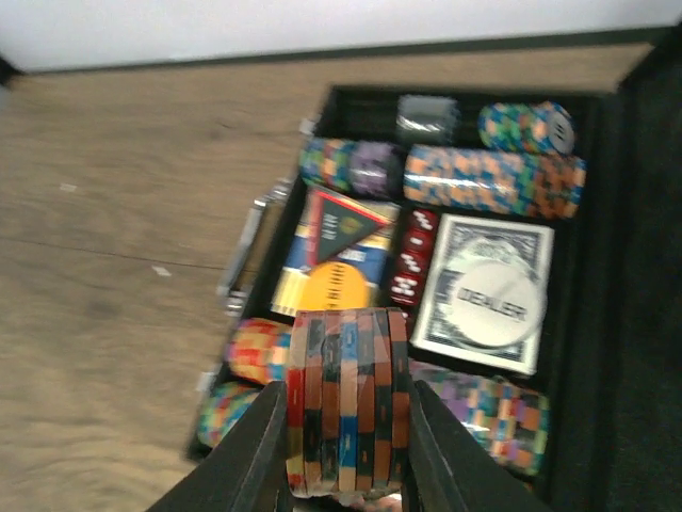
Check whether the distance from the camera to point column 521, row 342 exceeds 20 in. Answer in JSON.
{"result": false}
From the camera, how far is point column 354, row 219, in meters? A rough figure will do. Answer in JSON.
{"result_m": 0.28}
